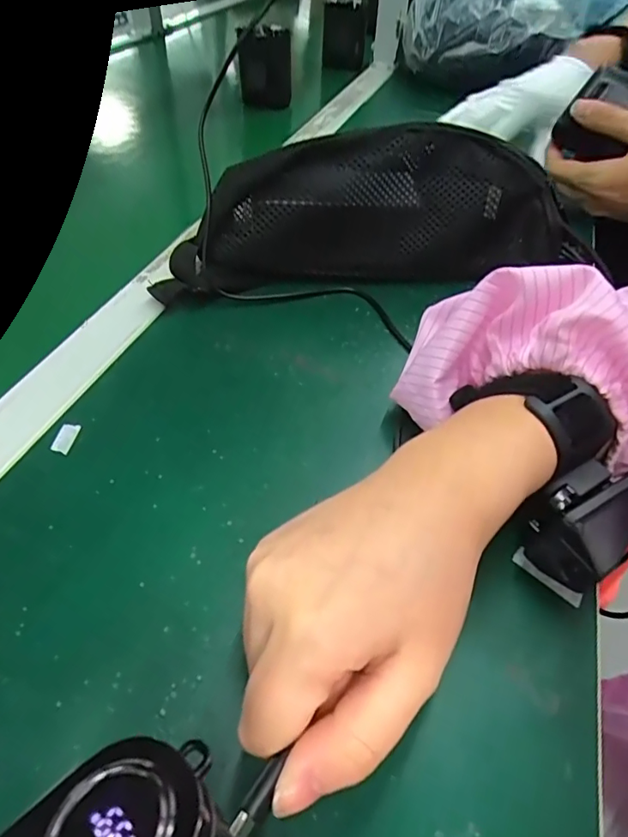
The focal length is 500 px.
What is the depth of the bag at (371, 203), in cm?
37.3
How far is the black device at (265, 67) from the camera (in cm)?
63.0
